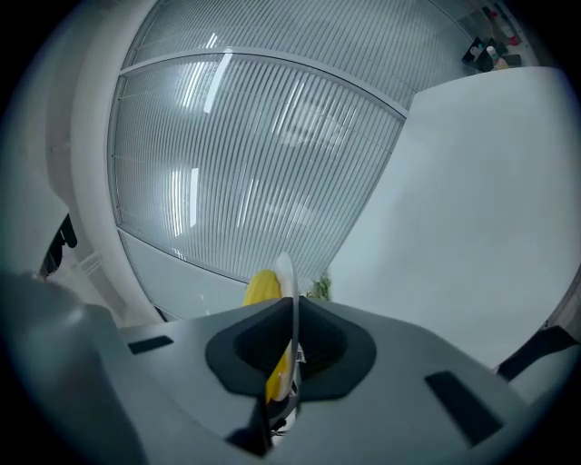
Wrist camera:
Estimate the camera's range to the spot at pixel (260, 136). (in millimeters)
445mm
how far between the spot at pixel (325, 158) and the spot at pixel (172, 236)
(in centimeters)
90.8cm
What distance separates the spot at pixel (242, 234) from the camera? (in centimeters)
63.9cm
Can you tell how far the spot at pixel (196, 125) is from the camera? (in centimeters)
41.3cm
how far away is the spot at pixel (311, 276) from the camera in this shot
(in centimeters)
74.6cm
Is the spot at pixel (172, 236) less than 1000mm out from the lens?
Yes
